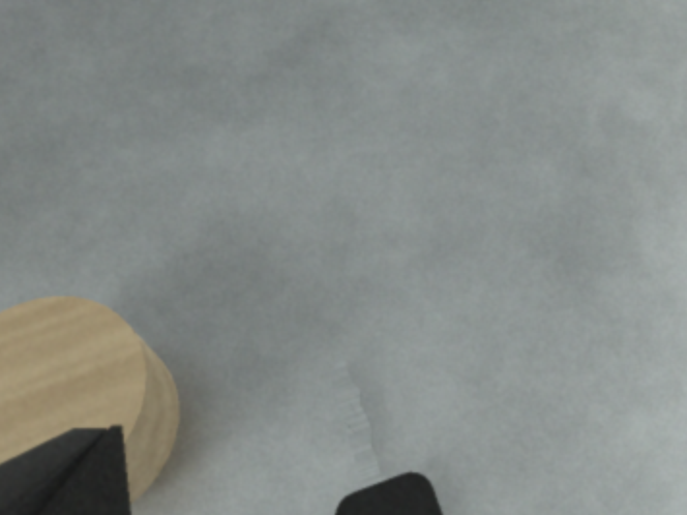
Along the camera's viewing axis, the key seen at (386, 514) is 8 inches out.
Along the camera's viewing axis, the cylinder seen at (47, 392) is 8 inches out.
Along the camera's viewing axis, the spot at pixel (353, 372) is 9 inches out.
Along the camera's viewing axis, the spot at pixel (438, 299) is 9 inches out.
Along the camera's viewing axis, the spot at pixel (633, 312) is 8 inches out.
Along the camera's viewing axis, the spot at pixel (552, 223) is 9 inches out.
